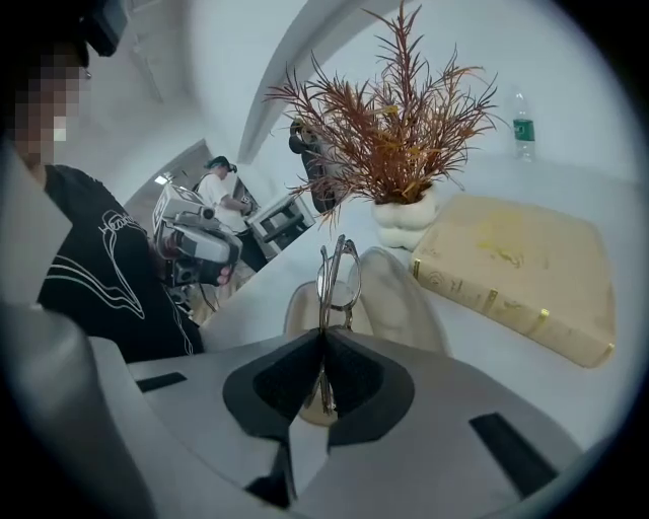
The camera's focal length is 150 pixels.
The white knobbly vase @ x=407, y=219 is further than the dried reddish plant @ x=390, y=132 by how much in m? 0.063 metres
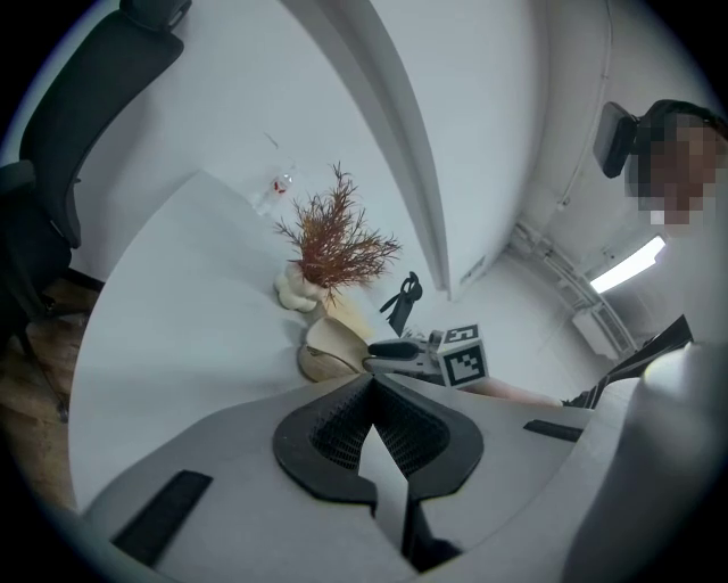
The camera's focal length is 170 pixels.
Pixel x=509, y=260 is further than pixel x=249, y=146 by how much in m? 2.353 metres
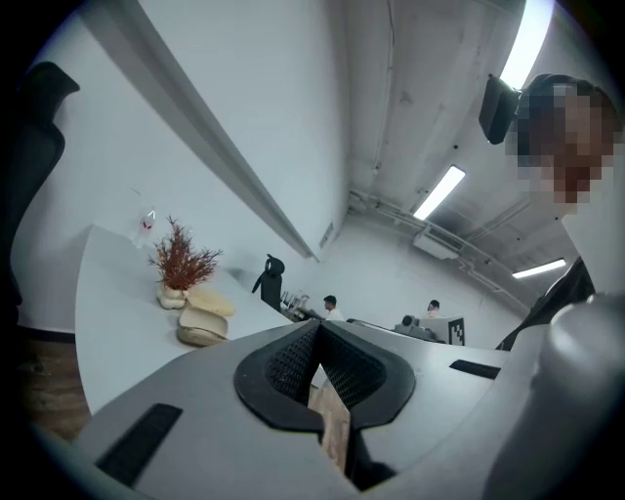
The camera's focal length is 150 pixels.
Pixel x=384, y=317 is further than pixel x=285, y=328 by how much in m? 2.869 metres
